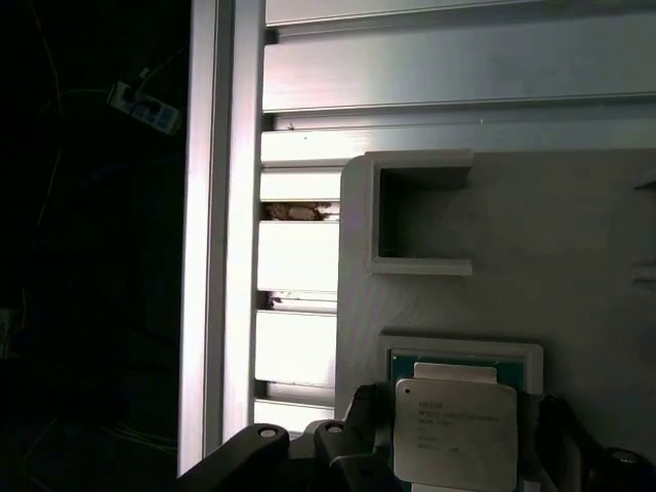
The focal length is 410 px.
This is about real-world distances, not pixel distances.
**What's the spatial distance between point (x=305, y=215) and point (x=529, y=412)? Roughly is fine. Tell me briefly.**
Around 0.11 m, point to point.

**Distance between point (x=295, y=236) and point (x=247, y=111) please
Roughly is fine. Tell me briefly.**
About 0.06 m apart.

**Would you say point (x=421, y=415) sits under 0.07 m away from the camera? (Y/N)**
N

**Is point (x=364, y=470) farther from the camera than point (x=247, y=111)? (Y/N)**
N

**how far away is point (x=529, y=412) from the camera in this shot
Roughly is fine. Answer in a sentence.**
It's 0.14 m away.

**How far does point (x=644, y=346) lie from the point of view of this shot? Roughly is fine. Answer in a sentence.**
Its depth is about 0.14 m.

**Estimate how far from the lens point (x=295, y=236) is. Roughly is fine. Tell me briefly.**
Roughly 0.17 m from the viewpoint.

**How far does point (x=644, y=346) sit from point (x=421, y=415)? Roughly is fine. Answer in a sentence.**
The distance is about 0.08 m.

